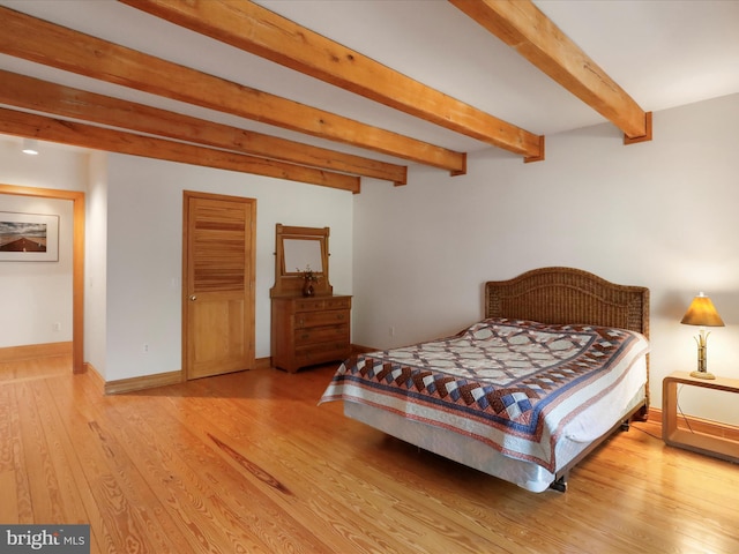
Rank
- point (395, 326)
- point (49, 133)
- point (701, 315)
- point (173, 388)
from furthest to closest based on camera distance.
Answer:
point (395, 326) → point (173, 388) → point (49, 133) → point (701, 315)

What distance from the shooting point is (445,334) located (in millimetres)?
4824

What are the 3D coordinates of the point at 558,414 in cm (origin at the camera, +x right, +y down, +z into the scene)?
(96, 70, 213)

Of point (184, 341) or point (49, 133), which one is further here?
point (184, 341)

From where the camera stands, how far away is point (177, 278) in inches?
176

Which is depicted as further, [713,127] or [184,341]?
[184,341]

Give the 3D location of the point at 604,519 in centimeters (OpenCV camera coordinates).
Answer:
(117, 121, 210)

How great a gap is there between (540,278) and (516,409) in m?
2.15

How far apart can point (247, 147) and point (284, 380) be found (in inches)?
96.7

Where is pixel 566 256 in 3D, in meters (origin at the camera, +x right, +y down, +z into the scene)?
(1.80, -0.18, 3.84)

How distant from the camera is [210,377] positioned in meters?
4.66

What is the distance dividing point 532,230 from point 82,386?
188 inches

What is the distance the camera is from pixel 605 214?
3.61 m

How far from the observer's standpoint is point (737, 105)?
2990 mm

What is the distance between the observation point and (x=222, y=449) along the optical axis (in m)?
2.87

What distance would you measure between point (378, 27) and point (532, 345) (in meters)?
2.58

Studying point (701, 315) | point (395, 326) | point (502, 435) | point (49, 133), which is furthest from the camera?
point (395, 326)

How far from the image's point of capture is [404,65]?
2.54 m

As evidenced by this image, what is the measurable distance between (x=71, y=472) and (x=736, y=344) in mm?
4495

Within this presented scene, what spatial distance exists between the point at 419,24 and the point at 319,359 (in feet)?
12.8

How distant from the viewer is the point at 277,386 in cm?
439

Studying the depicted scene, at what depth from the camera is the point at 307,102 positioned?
312 cm

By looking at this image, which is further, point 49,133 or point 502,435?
point 49,133
